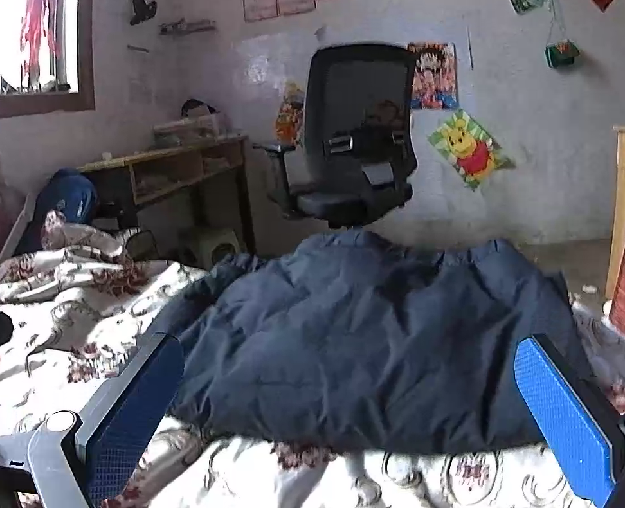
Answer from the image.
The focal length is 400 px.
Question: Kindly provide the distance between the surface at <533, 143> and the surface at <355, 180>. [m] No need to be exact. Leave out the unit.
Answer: 1.3

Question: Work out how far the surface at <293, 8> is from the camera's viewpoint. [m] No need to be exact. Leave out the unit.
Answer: 1.9

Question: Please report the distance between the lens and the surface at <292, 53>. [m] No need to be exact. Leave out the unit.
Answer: 2.0

